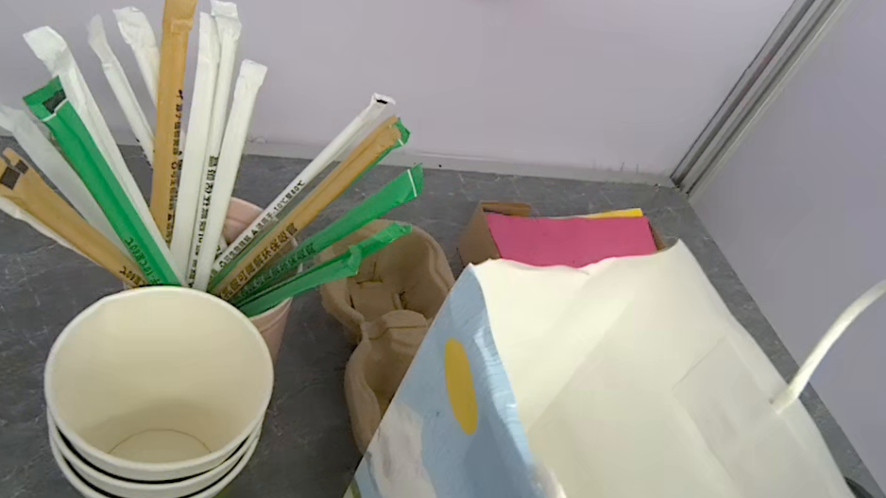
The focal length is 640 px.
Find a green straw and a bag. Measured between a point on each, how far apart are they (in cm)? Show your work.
Green straw: pixel (44, 99), depth ≈ 23.7 cm
Bag: pixel (630, 387), depth ≈ 28.3 cm
Difference across the image ≈ 25.2 cm
Depth difference = 28.3 - 23.7 = 4.6 cm
Distance = √(difference across the image² + depth difference²) = √(25.2² + 4.6²) = 25.6 cm
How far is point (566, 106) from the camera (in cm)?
75.3
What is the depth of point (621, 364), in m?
0.283
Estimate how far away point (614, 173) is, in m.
0.862
